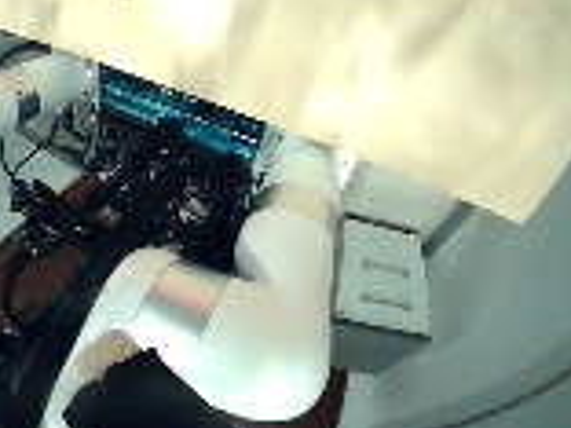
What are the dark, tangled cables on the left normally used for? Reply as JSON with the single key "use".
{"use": "carrying power or signals between devices"}

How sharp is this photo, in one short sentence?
The photo is blurry and low in detail.

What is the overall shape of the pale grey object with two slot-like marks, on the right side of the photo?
Rectangular, like a box

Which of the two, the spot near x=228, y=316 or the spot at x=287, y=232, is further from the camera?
the spot at x=287, y=232

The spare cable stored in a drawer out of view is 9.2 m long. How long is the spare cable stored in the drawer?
9.2 m

